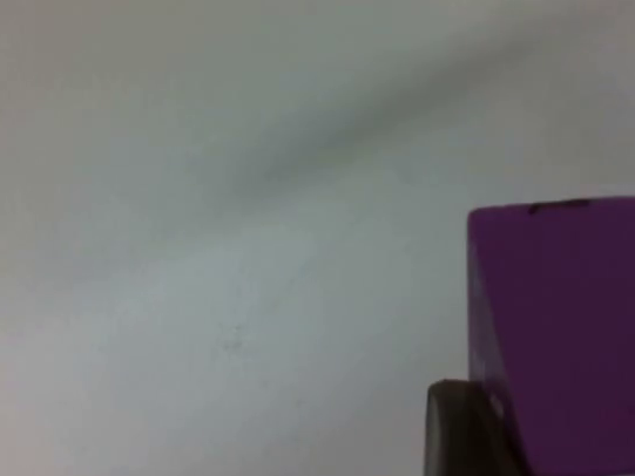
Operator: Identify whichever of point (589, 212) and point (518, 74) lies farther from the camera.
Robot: point (518, 74)
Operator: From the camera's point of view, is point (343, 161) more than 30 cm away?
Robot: No.
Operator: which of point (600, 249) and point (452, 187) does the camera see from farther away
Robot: point (452, 187)
